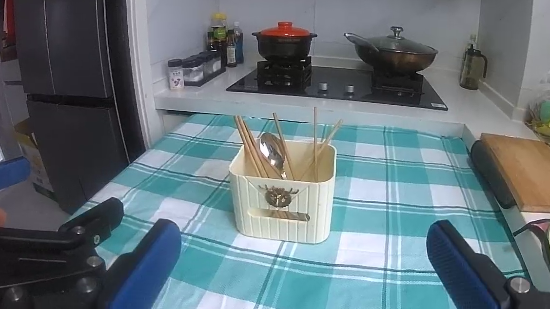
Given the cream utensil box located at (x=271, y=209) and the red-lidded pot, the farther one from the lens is the red-lidded pot.
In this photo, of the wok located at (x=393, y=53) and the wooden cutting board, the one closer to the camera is the wooden cutting board.
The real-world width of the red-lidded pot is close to two hundred five millimetres.
